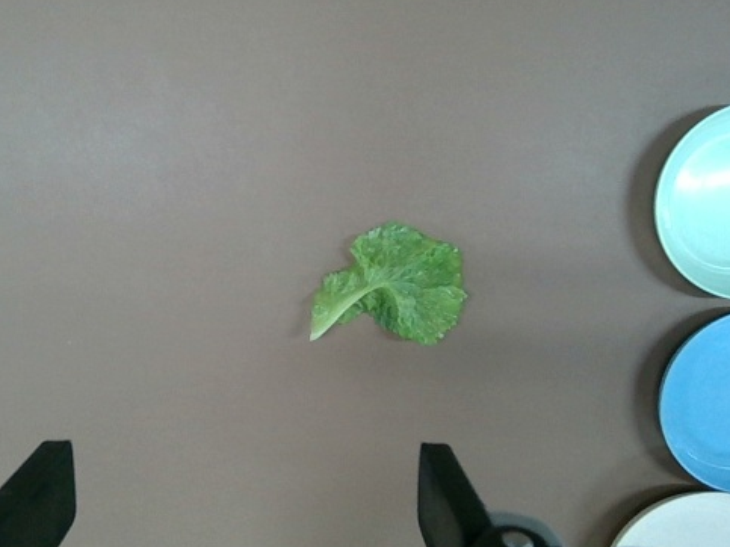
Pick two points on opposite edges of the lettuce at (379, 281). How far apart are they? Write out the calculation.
Physical size ≈ 14.4 cm
Edges: (322, 279), (461, 285)
Size in the image = √((461 - 322)² + (285 - 279)²) = 139 px
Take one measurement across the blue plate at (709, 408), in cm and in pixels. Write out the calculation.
Physical size ≈ 17.6 cm
Edges: (710, 324), (710, 485)
Size in the image = 485 - 324 = 161 px
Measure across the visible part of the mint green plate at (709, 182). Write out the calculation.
Physical size ≈ 17.4 cm
Edges: (708, 117), (708, 290)
Size in the image = 290 - 117 = 173 px
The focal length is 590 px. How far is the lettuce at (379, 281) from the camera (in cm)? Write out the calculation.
Depth = focal length × physical size / size in the image = 590 × 14.4 / 139 = 61.1 cm
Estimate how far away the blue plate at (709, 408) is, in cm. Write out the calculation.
Depth = focal length × physical size / size in the image = 590 × 17.6 / 161 = 64.5 cm
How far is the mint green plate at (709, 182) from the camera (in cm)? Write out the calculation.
Depth = focal length × physical size / size in the image = 590 × 17.4 / 173 = 59.3 cm
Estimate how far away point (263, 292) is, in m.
0.623
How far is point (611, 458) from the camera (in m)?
0.634
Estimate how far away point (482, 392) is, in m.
0.629
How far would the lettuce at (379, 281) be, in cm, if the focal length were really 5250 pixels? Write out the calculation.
Depth = focal length × physical size / size in the image = 5250 × 14.4 / 139 = 543.9 cm
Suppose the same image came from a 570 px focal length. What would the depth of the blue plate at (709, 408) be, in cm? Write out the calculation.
Depth = focal length × physical size / size in the image = 570 × 17.6 / 161 = 62.3 cm
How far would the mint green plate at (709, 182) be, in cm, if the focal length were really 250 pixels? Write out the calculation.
Depth = focal length × physical size / size in the image = 250 × 17.4 / 173 = 25.1 cm
